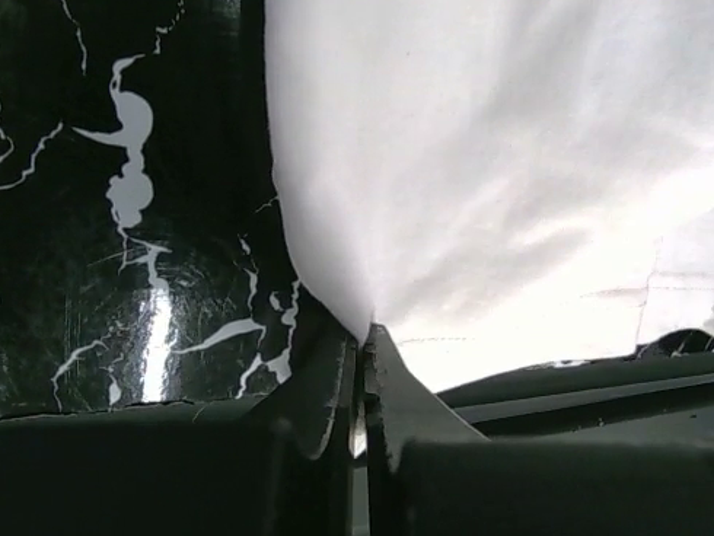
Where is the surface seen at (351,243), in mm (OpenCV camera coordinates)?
(-1, -6, 134)

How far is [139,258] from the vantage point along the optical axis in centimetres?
12.4

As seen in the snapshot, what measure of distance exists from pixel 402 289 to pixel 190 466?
4.49 inches

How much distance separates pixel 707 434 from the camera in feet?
1.128

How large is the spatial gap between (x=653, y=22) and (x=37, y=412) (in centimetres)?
17.4

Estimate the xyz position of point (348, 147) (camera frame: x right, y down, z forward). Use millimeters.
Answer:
(-2, -26, 122)

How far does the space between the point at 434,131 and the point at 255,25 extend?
0.148ft

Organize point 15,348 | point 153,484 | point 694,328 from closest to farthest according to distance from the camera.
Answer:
point 153,484 → point 15,348 → point 694,328

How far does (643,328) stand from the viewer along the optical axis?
0.204 m

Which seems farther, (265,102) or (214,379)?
(214,379)

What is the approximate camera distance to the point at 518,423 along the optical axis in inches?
9.47

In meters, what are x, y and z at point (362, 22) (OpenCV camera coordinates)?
(0.001, -0.047, 0.108)

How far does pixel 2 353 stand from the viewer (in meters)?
0.125

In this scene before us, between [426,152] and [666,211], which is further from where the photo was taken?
[666,211]

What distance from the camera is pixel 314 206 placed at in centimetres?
12.7

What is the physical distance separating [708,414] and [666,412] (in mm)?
48

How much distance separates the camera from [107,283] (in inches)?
4.90

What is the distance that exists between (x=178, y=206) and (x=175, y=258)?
14 millimetres

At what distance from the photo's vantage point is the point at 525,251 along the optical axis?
0.499ft

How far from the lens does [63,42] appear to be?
9.4 centimetres

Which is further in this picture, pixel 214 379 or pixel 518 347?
pixel 518 347

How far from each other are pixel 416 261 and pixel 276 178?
0.042 metres

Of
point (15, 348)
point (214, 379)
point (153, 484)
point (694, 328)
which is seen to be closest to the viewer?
point (153, 484)
